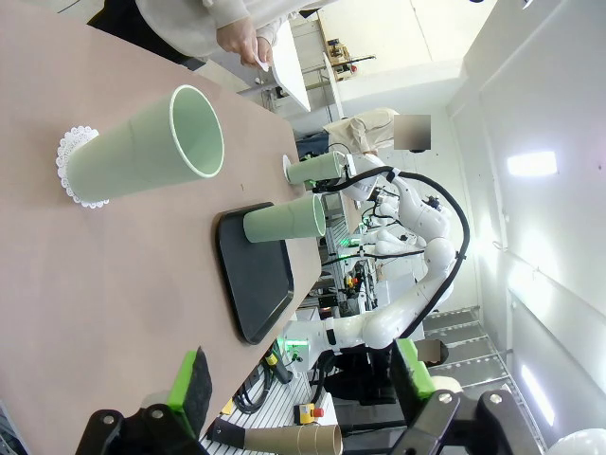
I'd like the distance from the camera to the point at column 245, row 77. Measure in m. The depth is 3.441 m.
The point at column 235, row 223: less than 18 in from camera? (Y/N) N.
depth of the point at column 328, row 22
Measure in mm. Maybe 4429 mm.
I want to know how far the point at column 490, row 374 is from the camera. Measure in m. Looks like 3.634 m.
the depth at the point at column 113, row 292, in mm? About 349 mm.
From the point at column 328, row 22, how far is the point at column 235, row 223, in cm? My estimate is 487.7 cm.
